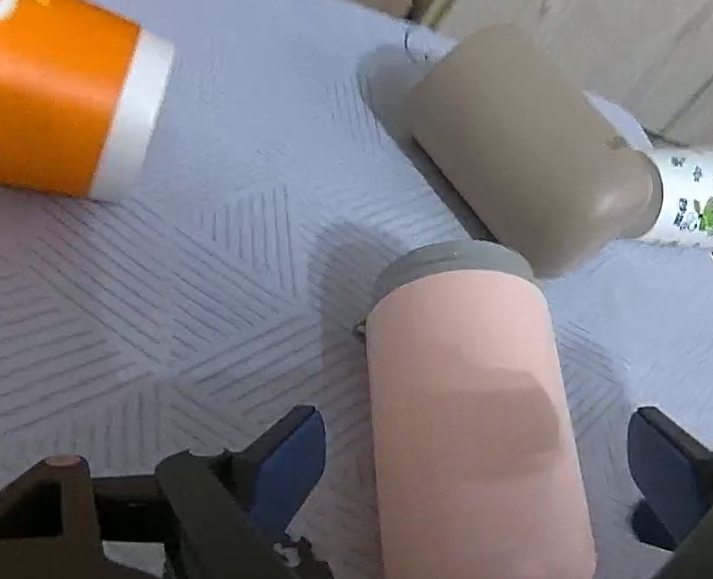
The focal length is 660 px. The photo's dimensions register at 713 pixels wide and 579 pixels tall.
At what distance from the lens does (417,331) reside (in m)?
0.181

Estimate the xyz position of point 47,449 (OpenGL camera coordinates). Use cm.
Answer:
(-8.9, -4.5, -17.0)

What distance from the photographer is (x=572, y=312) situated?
0.304m

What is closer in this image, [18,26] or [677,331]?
[18,26]

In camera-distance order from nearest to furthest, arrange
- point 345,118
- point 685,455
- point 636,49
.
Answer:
point 685,455, point 345,118, point 636,49

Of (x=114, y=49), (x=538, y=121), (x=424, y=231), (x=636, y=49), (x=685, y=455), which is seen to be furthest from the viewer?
(x=636, y=49)

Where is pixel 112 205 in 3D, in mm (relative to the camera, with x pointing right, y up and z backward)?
(-89, 29, -227)

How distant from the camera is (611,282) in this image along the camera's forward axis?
334mm

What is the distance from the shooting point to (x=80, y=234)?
214 mm

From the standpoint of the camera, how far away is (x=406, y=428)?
171 mm

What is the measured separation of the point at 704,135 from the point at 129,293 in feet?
2.882

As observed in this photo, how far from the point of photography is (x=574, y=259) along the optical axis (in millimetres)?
285

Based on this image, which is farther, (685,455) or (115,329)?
(115,329)

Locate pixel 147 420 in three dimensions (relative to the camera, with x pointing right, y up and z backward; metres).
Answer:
(-0.064, -0.039, -0.190)

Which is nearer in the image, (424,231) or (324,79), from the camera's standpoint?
(424,231)

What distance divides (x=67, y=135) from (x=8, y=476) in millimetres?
99

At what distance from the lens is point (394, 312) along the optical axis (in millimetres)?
191

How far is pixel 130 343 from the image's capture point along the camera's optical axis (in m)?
0.202

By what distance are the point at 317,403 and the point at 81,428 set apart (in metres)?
0.079

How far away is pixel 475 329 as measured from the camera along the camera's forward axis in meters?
0.175

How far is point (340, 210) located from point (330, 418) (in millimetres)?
96

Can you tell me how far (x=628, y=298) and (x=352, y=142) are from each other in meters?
0.168

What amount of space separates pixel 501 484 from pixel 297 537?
6.9 cm
